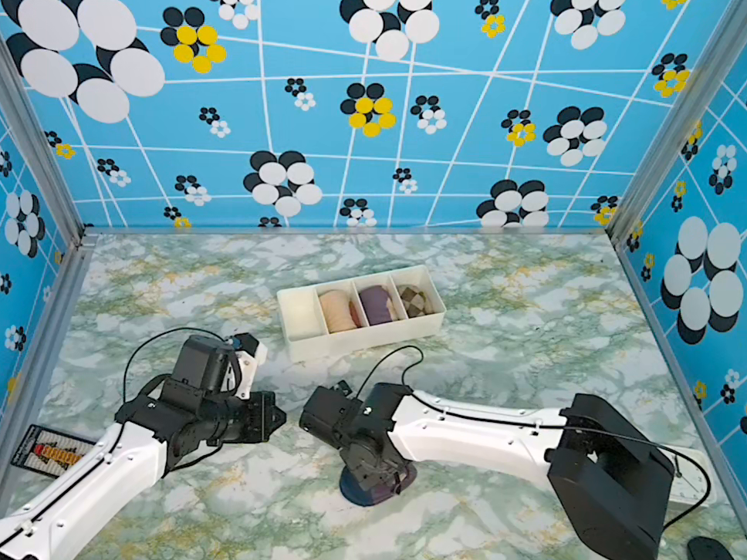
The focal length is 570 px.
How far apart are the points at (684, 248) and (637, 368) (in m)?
0.256
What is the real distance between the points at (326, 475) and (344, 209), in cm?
57.5
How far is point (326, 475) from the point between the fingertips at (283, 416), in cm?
13.4
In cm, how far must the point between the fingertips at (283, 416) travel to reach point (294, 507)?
14.6
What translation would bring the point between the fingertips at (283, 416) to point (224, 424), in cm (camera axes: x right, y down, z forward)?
-6.8, -2.1, -12.8
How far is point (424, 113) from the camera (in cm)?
105.7
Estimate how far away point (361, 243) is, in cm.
120.5
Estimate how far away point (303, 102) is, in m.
1.040
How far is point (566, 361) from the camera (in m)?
1.021
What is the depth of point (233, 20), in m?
0.920
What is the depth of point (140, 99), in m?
1.020
